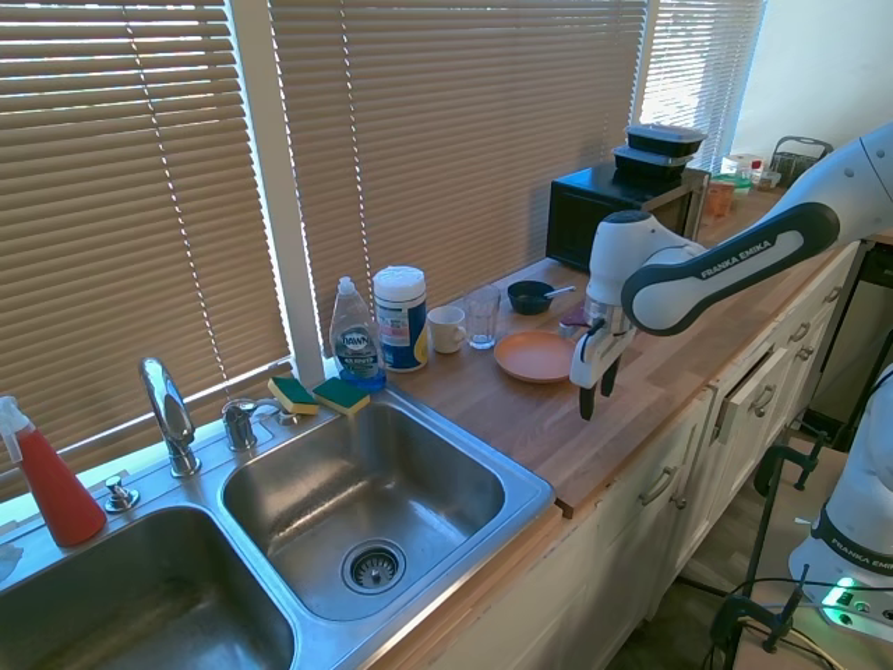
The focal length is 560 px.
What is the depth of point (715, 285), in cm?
69.3
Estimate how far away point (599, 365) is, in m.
0.882
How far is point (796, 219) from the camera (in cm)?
63.5
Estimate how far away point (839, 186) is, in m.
0.628
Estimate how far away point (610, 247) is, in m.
0.817
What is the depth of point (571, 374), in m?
0.879
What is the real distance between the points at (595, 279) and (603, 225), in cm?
8.4
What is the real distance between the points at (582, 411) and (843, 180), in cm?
49.7
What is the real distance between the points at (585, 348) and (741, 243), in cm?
26.3
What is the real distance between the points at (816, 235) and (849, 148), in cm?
10.9
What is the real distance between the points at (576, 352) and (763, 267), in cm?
28.5
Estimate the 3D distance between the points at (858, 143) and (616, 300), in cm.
34.3
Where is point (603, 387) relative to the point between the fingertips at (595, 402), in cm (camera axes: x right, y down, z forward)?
2.2, -2.5, 2.4
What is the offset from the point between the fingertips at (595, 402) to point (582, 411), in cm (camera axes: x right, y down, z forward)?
-3.2, 1.0, -3.8
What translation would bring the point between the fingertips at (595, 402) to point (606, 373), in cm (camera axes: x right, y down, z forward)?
2.2, -5.2, 0.9
